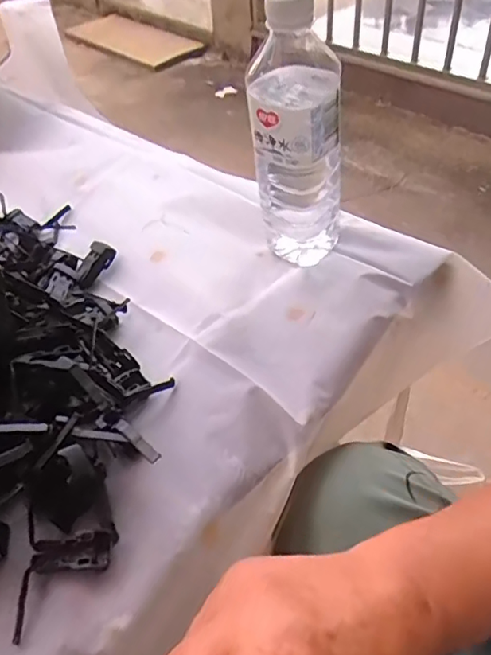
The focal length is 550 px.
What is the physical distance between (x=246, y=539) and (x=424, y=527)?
0.118m

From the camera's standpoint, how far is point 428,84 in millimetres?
1805

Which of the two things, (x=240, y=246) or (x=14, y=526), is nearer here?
(x=14, y=526)

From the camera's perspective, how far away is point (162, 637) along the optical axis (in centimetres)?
30.9

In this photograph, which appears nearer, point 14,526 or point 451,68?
point 14,526

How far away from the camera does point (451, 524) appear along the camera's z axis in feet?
0.912

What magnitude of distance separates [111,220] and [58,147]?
0.168m

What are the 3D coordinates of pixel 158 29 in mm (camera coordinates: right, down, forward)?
(-404, -1386, 2564)

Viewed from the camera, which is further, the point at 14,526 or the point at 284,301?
the point at 284,301

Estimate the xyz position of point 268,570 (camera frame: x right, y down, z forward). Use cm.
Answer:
(1.0, 10.3, 23.7)

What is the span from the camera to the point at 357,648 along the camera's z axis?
210mm

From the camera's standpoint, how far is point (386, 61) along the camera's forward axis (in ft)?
6.021

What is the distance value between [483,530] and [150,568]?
18.2 centimetres

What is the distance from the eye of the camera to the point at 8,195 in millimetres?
598

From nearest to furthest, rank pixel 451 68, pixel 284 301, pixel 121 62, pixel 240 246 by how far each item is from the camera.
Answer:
1. pixel 284 301
2. pixel 240 246
3. pixel 451 68
4. pixel 121 62

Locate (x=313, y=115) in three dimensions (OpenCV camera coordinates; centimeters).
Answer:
(4.8, -14.9, 38.3)

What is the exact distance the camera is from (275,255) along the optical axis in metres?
0.498

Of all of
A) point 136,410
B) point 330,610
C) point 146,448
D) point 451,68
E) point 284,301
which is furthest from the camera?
point 451,68

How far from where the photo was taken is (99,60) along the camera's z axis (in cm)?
231.3

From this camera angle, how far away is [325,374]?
15.65 inches

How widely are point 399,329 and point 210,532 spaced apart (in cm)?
21.8

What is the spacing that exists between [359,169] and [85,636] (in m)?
1.547

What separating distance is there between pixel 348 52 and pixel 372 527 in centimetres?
196.8
